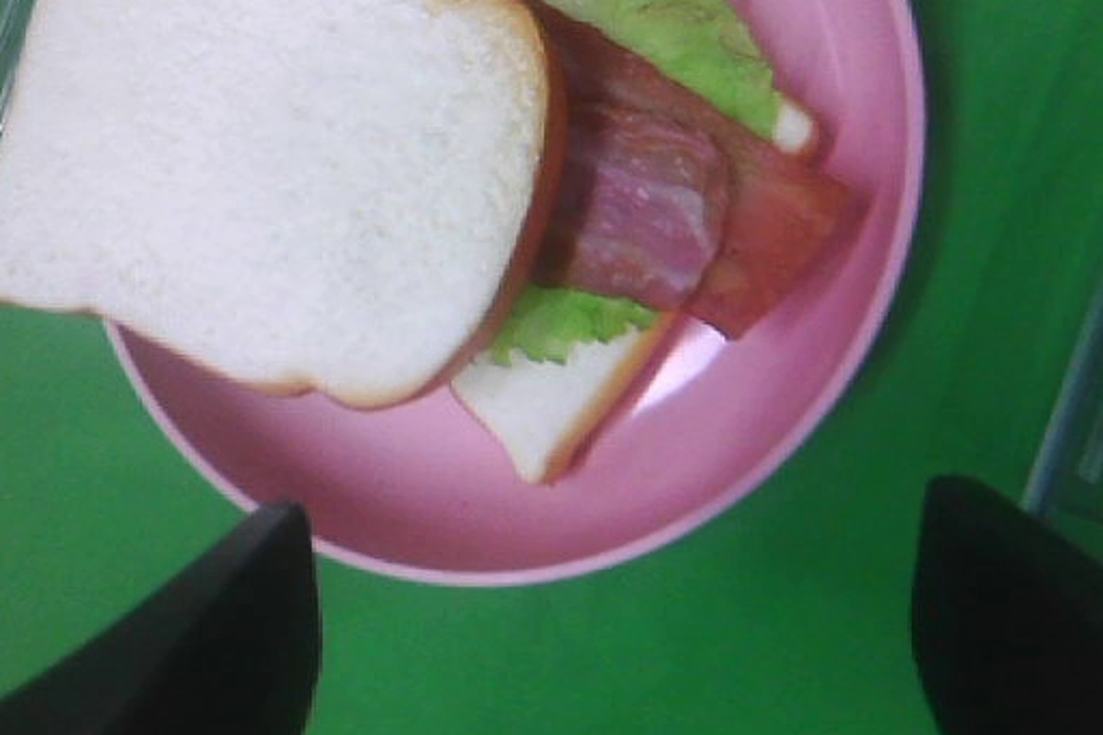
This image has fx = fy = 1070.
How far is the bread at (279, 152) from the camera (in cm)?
25.3
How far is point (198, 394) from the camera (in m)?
0.27
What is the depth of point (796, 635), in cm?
25.8
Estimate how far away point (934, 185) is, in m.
0.26
